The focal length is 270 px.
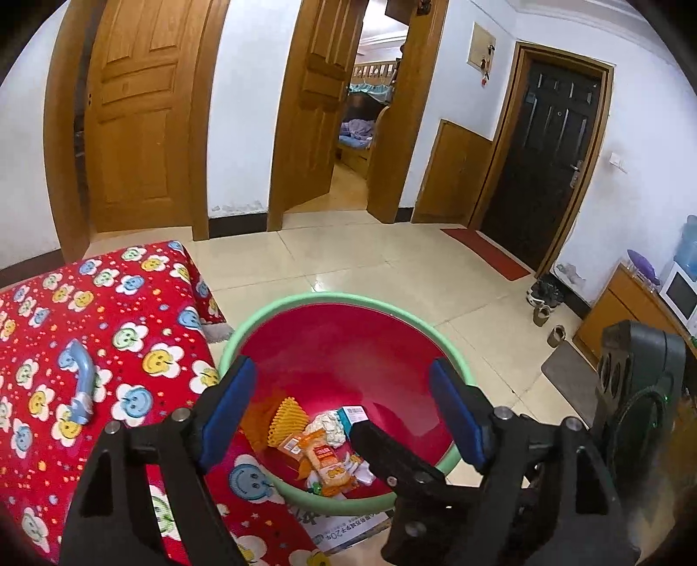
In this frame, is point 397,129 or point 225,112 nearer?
point 225,112

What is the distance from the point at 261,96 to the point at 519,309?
187.1cm

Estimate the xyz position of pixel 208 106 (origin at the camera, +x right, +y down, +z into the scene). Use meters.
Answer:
(-0.656, -0.872, 0.938)

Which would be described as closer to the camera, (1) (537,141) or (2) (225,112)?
(2) (225,112)

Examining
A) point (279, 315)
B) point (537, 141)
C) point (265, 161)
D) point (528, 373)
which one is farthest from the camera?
point (537, 141)

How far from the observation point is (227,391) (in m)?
0.09

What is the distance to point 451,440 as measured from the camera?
0.637 feet

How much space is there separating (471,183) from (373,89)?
2.12 meters

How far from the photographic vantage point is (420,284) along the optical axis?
1.40 metres

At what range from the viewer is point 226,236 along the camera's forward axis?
142.8 cm

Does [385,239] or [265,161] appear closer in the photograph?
[265,161]

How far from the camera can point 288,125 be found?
120.8cm

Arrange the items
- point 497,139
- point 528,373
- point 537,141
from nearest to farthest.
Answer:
1. point 528,373
2. point 537,141
3. point 497,139

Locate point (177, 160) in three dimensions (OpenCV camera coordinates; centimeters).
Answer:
(-95.6, -73.1, 117.6)

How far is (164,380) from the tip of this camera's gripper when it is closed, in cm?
15.0

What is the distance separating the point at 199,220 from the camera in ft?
4.26

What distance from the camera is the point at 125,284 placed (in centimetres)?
23.6

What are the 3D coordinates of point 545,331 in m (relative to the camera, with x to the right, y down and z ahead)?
(1.196, 0.257, 1.256)

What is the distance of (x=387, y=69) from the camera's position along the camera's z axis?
2.65 m

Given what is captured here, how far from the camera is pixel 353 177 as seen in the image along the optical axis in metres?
2.92

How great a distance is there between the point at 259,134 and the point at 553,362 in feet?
6.34

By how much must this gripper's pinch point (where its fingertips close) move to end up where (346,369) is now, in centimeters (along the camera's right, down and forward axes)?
(0.2, 8.6, 25.7)

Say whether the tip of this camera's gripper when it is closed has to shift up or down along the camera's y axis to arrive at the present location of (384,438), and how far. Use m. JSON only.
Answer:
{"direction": "down", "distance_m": 0.033}

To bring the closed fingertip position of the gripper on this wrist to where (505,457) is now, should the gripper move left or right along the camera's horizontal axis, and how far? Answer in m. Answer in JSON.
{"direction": "right", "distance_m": 0.044}

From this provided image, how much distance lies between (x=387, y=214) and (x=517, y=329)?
124.3cm

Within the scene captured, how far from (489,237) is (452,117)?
1.21 metres

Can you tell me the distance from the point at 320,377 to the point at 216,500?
283 mm
